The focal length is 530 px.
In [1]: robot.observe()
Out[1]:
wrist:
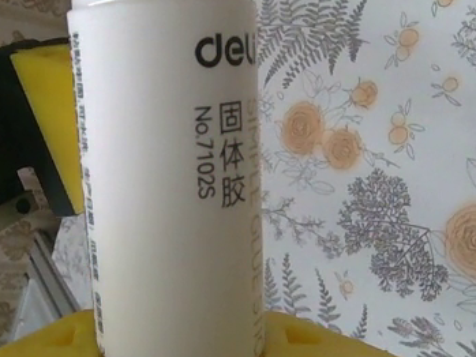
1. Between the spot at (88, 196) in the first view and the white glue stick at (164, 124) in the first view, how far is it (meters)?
0.016 m
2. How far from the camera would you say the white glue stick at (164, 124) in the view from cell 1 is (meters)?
0.061 m
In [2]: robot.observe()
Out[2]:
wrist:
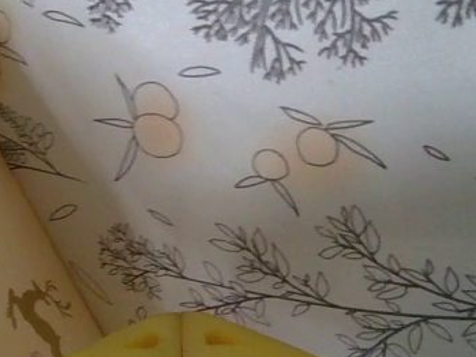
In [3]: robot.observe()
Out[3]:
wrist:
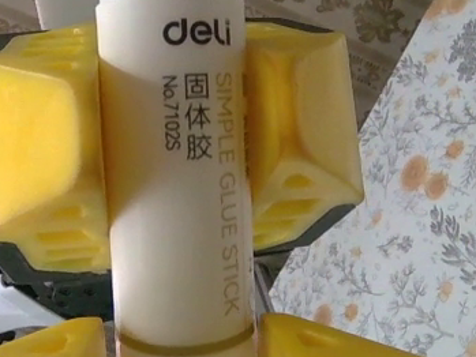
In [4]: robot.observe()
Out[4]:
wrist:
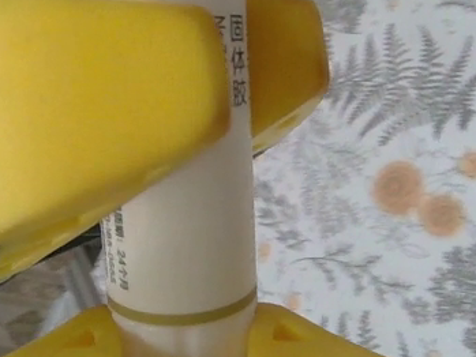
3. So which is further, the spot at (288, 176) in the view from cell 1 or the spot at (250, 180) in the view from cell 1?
the spot at (288, 176) in the view from cell 1
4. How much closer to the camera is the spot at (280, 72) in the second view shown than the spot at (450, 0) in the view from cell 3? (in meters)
0.544 m
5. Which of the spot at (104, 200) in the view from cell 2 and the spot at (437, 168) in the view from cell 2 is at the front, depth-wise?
the spot at (437, 168) in the view from cell 2
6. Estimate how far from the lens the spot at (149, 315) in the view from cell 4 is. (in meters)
0.078 m
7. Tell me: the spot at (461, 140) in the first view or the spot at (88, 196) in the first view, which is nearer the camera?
the spot at (88, 196) in the first view
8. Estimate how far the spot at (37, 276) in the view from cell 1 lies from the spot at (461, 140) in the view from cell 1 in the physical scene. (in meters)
0.638 m
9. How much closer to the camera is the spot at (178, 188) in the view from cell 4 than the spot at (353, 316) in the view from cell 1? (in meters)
0.281 m
